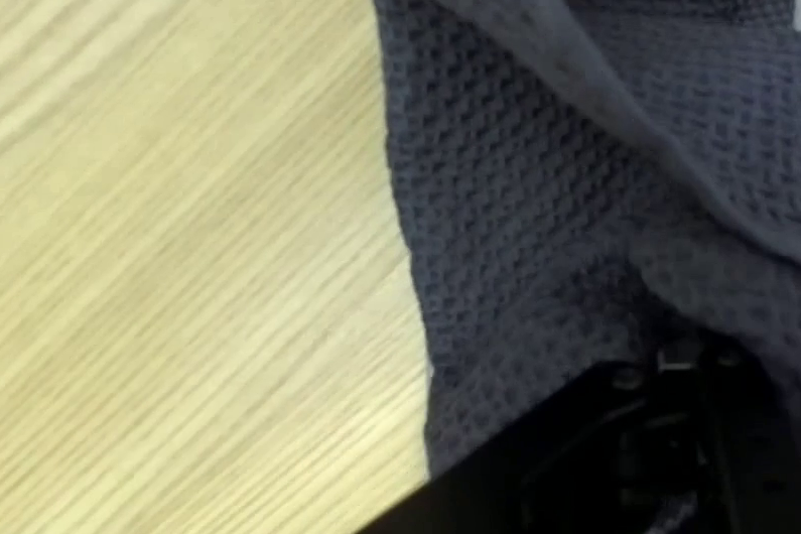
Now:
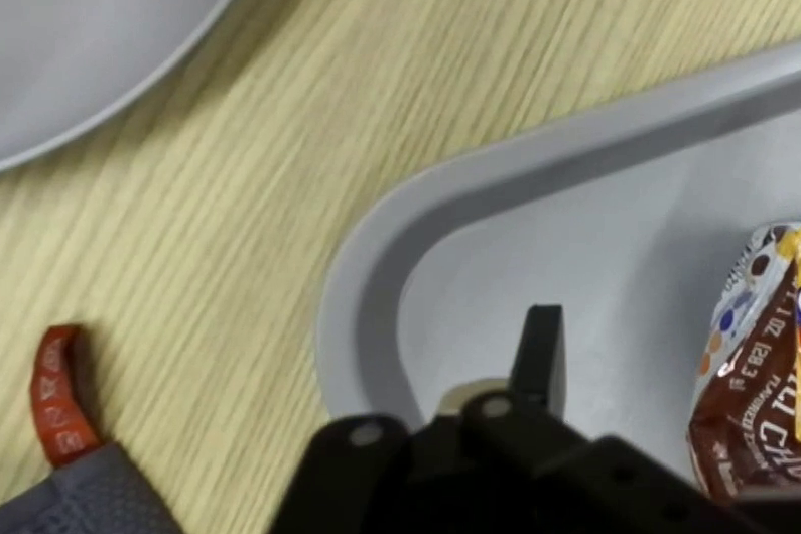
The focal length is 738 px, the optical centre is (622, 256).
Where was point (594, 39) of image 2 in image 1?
out of view
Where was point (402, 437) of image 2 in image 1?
on the gripper
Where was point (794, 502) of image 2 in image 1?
on the gripper
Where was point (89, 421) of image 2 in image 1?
out of view
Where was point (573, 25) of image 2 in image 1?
out of view
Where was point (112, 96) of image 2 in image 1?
out of view
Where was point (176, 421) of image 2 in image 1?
out of view
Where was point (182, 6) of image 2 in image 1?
out of view
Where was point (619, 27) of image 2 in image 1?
out of view
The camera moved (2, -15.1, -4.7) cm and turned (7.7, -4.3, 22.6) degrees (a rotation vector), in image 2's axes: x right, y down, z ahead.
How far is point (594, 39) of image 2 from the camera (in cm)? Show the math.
Same point in image 1: out of view, so can't triangulate
Depth by eye ≈ 22.9 cm
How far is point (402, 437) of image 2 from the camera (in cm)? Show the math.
Same point in image 1: it moves with the camera, so can't triangulate
Depth by eye ≈ 10.9 cm
